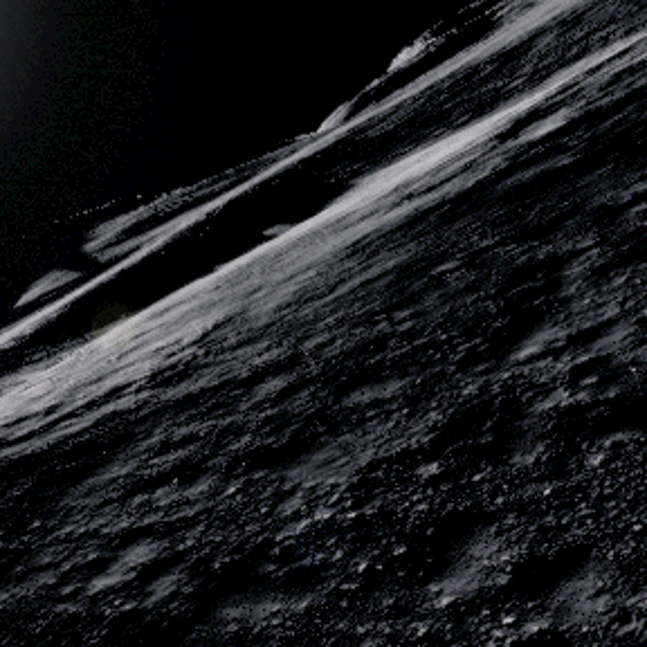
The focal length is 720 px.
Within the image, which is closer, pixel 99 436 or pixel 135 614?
pixel 135 614

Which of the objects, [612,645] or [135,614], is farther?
[135,614]

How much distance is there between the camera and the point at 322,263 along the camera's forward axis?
1786 cm

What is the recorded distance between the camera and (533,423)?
7.89m

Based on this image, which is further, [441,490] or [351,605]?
[441,490]

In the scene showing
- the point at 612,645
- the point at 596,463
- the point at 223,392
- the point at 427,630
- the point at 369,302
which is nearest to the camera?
the point at 612,645

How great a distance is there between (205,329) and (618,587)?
1260cm

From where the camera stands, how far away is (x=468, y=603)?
5.77 meters

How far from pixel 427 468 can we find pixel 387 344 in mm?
3854

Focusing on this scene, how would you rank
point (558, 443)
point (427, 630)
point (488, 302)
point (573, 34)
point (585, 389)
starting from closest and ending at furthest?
point (427, 630) < point (558, 443) < point (585, 389) < point (488, 302) < point (573, 34)

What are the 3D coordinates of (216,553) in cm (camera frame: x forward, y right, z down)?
(761, -118, 256)

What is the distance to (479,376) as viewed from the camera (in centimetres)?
933

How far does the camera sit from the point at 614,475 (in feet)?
21.9

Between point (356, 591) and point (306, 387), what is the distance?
5.00 meters

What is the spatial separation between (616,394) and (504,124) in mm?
18486

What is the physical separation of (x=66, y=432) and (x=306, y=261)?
822 centimetres

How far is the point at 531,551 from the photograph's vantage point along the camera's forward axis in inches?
240

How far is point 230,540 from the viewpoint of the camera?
7.77 metres

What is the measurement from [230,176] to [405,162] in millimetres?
48377

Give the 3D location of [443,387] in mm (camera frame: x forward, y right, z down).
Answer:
(9401, 1449, 862)

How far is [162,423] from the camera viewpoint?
11.9m

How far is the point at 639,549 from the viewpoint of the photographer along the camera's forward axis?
18.9 ft

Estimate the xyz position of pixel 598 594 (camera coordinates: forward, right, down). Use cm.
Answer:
(546, 198, 202)
